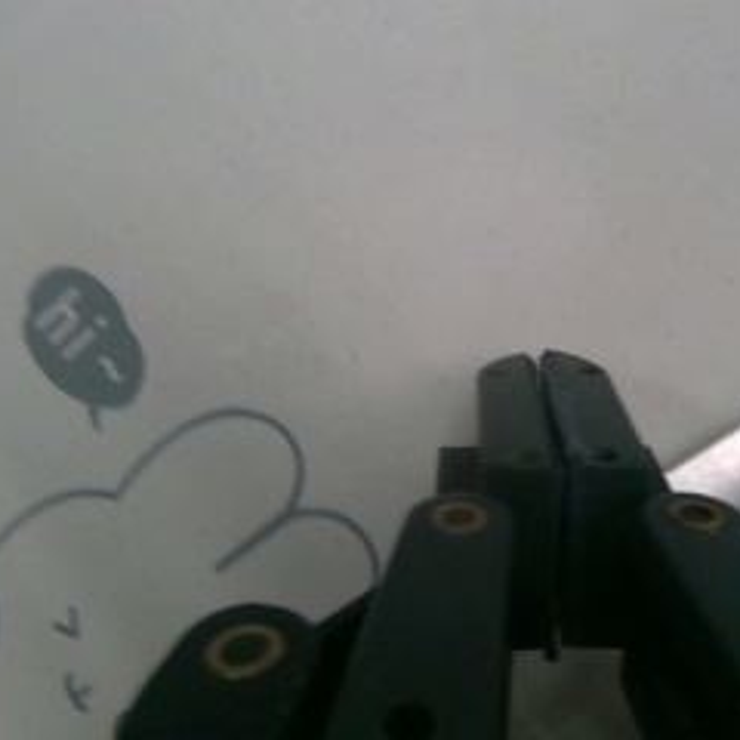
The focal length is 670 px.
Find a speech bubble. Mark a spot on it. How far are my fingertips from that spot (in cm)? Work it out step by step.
Where the fingertips would meet: at (526, 421), depth ≈ 11.2 cm
Speech bubble: at (81, 343), depth ≈ 12.4 cm
Forward = object depth - fingertip depth = 12.4 - 11.2 = 1.2 cm
Right of the fingertips ≈ -8.1 cm
Down from the fingertips ≈ -1.3 cm
Straight-line distance = √(forward² + right² + down²) = √(1.2² + (-8.1)² + (-1.3)²) = 8.3 cm
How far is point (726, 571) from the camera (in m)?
0.062
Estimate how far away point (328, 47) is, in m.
0.134
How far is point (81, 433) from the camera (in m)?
0.120
